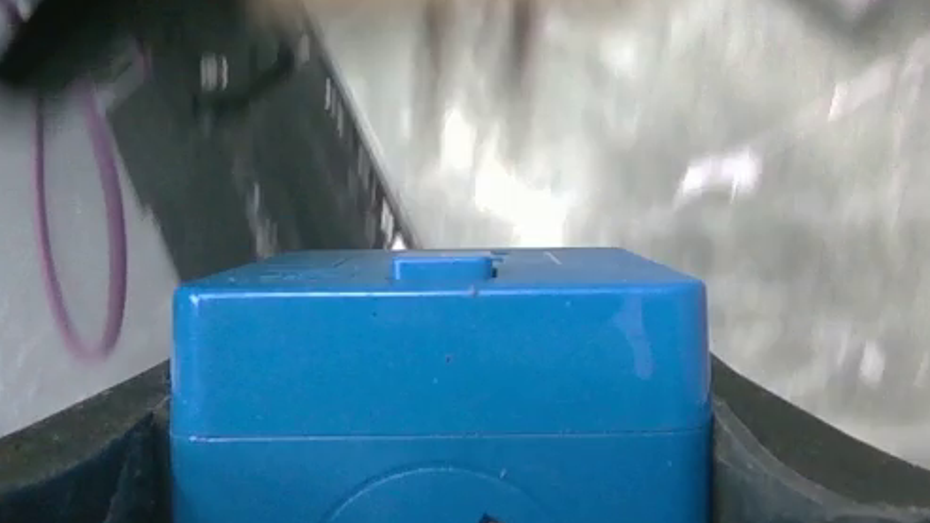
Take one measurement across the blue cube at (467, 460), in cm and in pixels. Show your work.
Actual size ~ 5.7 cm
Opposite edges: (172, 460), (708, 460)
Size in the image = 708 - 172 = 536 px
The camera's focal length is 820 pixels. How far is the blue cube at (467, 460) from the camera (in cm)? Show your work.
Distance = focal length * actual size / size in the image = 820 * 5.7 / 536 = 8.7 cm
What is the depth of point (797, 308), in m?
0.29
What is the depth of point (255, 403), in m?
0.09
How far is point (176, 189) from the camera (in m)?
0.41
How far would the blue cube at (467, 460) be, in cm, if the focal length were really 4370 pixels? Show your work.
Distance = focal length * actual size / size in the image = 4370 * 5.7 / 536 = 46.5 cm
